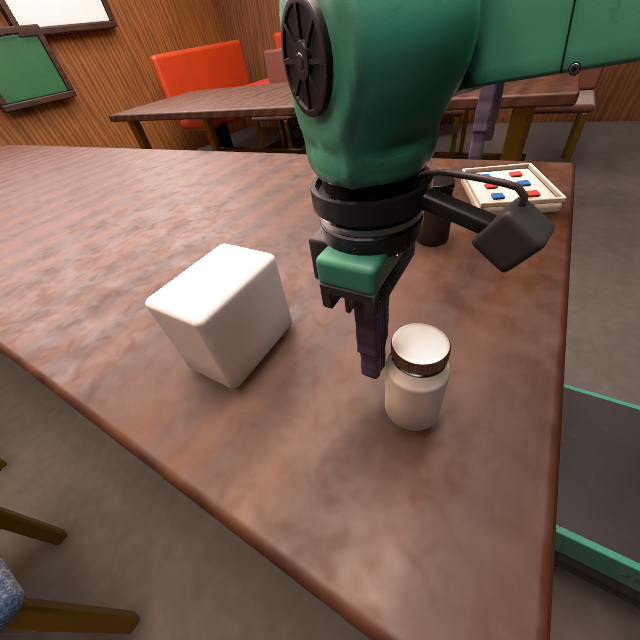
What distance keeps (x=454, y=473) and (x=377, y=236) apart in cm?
23.1

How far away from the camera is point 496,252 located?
5.94 inches

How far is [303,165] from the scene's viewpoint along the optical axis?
95.5cm

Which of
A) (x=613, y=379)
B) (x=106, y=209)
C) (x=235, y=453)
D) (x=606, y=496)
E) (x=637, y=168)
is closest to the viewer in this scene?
(x=235, y=453)

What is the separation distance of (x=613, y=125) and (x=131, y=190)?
13.514 ft

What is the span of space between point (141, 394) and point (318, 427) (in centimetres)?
23.5

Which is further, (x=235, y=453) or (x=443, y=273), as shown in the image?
(x=443, y=273)

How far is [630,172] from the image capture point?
86.24 inches

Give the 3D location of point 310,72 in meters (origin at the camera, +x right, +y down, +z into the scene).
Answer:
(-0.004, -0.103, 0.128)

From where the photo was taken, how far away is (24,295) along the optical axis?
609 mm

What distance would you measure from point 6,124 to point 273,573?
13.500 ft

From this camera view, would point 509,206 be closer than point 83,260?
Yes

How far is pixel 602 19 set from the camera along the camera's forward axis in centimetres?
9.9

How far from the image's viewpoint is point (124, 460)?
3.697ft

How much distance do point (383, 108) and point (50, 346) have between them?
0.588 meters

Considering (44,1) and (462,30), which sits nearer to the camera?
(462,30)

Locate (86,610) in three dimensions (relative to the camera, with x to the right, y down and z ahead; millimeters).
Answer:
(-498, 620, 657)

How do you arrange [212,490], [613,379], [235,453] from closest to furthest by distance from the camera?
1. [212,490]
2. [235,453]
3. [613,379]

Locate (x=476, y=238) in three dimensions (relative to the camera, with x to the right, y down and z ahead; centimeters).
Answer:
(7.8, -4.1, 15.4)

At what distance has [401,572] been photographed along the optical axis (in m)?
0.234

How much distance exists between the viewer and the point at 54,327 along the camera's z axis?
519mm

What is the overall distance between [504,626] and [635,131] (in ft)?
13.495

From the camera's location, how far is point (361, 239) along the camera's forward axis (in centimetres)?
17.3
